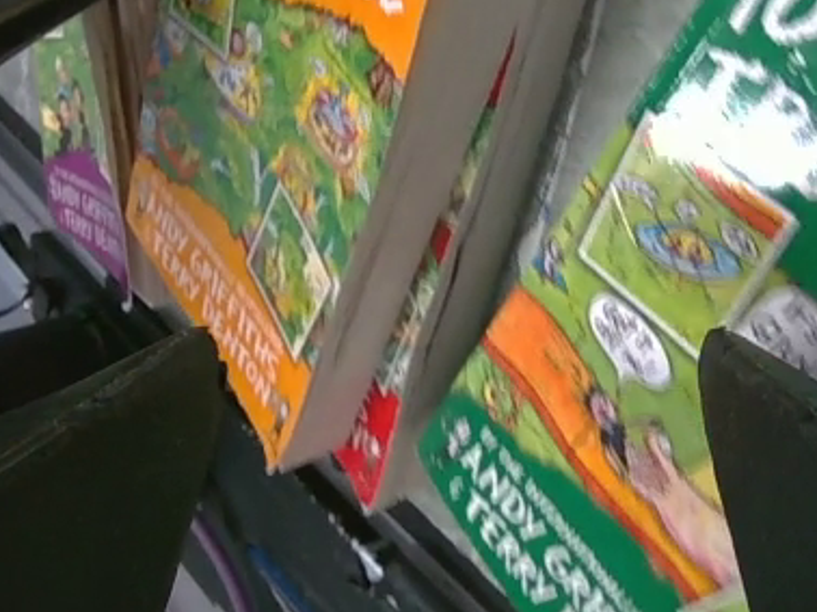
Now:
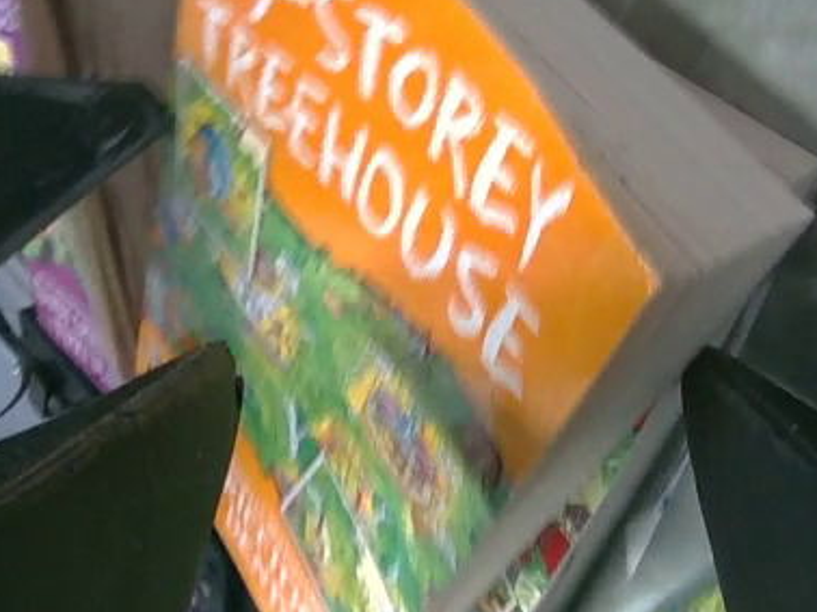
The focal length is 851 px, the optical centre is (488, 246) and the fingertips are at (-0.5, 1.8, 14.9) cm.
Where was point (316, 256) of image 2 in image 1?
[274, 5]
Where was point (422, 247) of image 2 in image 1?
out of view
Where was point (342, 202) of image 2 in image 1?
out of view
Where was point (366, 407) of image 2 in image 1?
[310, 112]
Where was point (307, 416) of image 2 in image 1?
[268, 154]
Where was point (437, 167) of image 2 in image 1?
out of view
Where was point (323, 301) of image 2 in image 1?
[279, 41]
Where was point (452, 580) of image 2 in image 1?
[369, 216]
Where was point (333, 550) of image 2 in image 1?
[287, 267]
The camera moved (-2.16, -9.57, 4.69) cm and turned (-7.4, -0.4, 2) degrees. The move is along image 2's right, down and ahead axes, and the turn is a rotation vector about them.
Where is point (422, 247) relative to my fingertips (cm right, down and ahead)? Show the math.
Same point in image 1: out of view, so can't triangulate
Depth ≈ 13.8 cm
Right of the camera = (x − centre x) × depth / focal length = (422 − 488) × 13.8 / 851 = -1.1 cm
Down from the camera = (y − centre y) × depth / focal length = (247 − 246) × 13.8 / 851 = 0.0 cm
From the fingertips = (right, down, depth) − fingertips = (-1.1, 0.0, 13.8) − (-0.5, 1.8, 14.9) = (-0.6, -1.8, -1.1) cm
Between the fingers? no
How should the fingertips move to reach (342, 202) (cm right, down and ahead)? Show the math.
Same point in image 1: out of view, so can't triangulate
Depth ≈ 15.4 cm
Right of the camera = (x − centre x) × depth / focal length = (342 − 488) × 15.4 / 851 = -2.6 cm
Down from the camera = (y − centre y) × depth / focal length = (202 − 246) × 15.4 / 851 = -0.8 cm
From the fingertips = (right, down, depth) − fingertips = (-2.6, -0.8, 15.4) − (-0.5, 1.8, 14.9) = (-2.1, -2.6, 0.5) cm
Between the fingers? no
